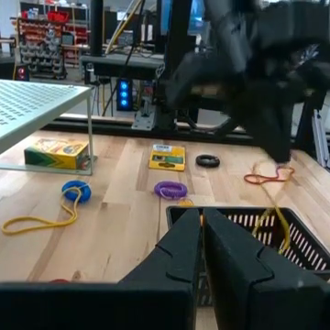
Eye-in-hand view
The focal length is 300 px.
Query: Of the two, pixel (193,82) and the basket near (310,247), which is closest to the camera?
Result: In the comparison between pixel (193,82) and the basket near (310,247), the closer to the camera is pixel (193,82).
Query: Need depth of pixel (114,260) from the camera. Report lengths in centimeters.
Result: From where the picture was taken, pixel (114,260) is about 33.7 cm away.
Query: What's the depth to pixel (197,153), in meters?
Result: The estimated depth of pixel (197,153) from the camera is 0.690 m.
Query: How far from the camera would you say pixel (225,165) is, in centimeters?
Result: The distance between the lens and pixel (225,165) is 63.5 cm.
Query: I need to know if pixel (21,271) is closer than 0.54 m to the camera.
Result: yes
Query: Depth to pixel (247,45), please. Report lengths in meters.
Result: In this image, the depth of pixel (247,45) is roughly 0.283 m.
